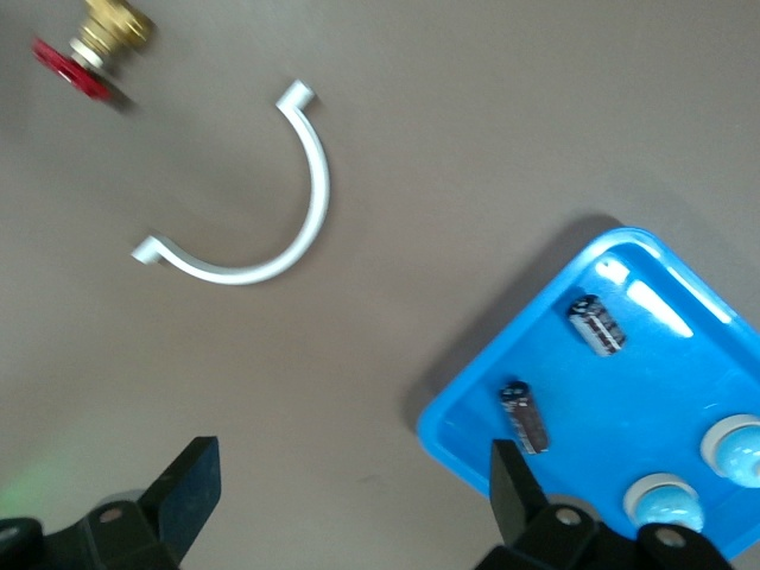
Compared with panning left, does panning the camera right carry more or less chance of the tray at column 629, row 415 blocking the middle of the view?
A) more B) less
A
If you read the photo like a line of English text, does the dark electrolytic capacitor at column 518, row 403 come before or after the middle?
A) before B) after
B
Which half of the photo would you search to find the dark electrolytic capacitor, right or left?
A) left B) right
B
